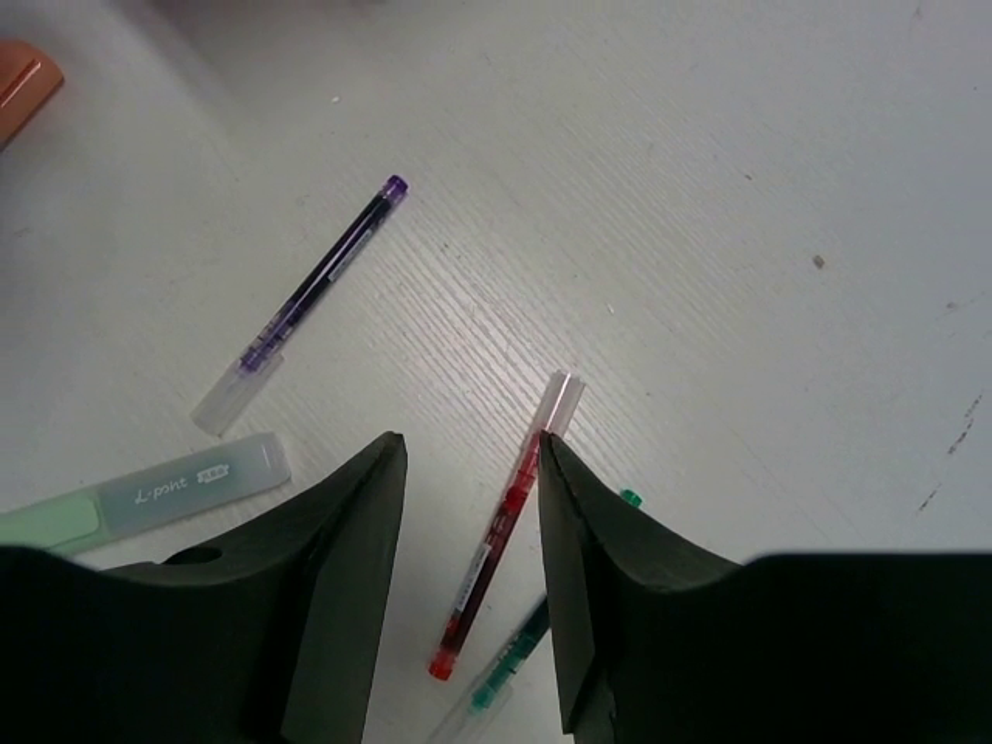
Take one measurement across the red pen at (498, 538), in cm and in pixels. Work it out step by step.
True size ≈ 14.3 cm
Edge pixels: (438, 678), (571, 374)
Size in pixels = √((571 − 438)² + (678 − 374)²) = 332 px
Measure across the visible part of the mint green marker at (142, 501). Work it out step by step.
True size ≈ 2.3 cm
Edge pixels: (134, 474), (151, 527)
Size in pixels = √((151 − 134)² + (527 − 474)²) = 56 px
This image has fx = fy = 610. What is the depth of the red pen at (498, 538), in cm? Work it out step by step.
Distance = focal length × true size / size in pixels = 610 × 14.3 / 332 = 26.3 cm
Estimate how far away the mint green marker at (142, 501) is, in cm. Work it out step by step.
Distance = focal length × true size / size in pixels = 610 × 2.3 / 56 = 25.1 cm
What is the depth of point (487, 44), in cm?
30.4
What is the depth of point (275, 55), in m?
0.292
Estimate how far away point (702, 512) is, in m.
0.280
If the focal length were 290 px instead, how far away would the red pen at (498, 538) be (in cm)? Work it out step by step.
Distance = focal length × true size / size in pixels = 290 × 14.3 / 332 = 12.5 cm
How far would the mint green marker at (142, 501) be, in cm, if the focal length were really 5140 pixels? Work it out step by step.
Distance = focal length × true size / size in pixels = 5140 × 2.3 / 56 = 211.1 cm
